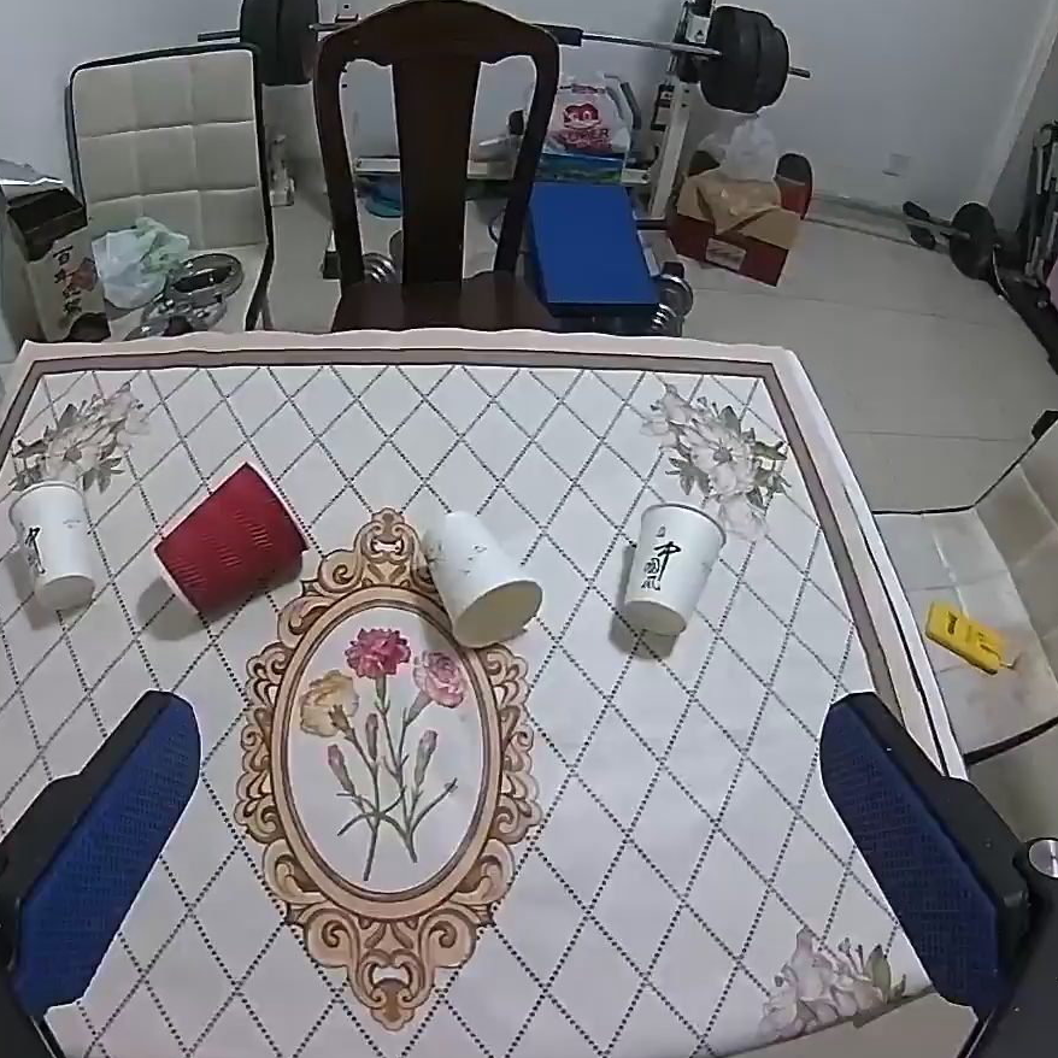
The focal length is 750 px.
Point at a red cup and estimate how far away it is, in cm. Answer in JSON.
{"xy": [237, 539], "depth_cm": 52.0}
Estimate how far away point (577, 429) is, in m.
0.708
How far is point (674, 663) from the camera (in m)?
0.560
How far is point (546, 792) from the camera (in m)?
0.487
